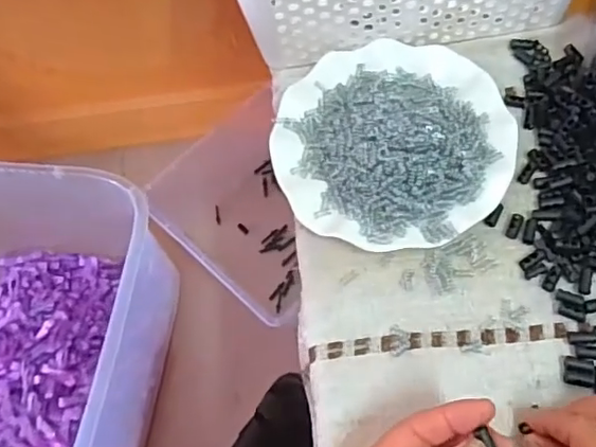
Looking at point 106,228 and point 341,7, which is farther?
point 106,228

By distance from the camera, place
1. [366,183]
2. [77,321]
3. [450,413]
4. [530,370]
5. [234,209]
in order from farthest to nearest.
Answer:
[234,209]
[77,321]
[366,183]
[530,370]
[450,413]

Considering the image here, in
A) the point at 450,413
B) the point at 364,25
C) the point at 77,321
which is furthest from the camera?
the point at 77,321

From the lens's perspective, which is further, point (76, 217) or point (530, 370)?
point (76, 217)

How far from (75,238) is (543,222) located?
0.816 meters

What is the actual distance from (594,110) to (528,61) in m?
0.082

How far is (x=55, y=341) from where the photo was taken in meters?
0.888

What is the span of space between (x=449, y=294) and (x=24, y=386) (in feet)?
2.136

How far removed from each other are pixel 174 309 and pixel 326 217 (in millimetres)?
565

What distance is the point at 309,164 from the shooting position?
0.454 m

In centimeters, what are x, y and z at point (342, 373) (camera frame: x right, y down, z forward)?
(3.2, 10.0, 40.1)

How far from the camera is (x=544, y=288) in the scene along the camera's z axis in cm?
39.9

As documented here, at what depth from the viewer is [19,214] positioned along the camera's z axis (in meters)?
0.979

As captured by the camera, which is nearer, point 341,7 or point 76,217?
point 341,7

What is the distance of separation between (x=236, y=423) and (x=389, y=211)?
585 millimetres

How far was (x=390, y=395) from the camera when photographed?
390mm

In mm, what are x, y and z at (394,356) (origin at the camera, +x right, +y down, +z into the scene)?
(67, 90, 399)

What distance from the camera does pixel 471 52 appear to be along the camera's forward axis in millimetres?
490

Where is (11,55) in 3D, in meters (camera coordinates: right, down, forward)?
(-0.394, -0.238, 0.891)

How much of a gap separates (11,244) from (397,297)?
77.4 centimetres

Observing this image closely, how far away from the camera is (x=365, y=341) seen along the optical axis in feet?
1.337

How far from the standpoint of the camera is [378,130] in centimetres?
42.4

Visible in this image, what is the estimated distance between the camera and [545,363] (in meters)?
0.380
